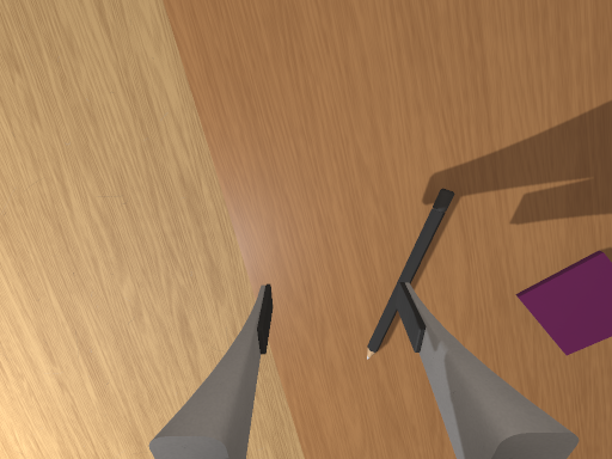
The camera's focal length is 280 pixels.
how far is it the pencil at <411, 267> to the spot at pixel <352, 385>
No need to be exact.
A straight line from the pencil at <411, 267> to the spot at pixel <352, 385> would be 11 cm long.
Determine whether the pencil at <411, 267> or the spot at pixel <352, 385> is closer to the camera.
Of the two, the pencil at <411, 267> and the spot at pixel <352, 385>, the one nearest the camera is the pencil at <411, 267>.
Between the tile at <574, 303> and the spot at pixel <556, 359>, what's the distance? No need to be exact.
As the crow flies, the tile at <574, 303> to the spot at pixel <556, 359> is 4 cm.
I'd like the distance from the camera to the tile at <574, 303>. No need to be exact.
The camera is separated from the tile at <574, 303> by 17 cm.
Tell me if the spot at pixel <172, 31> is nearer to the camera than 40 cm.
Yes
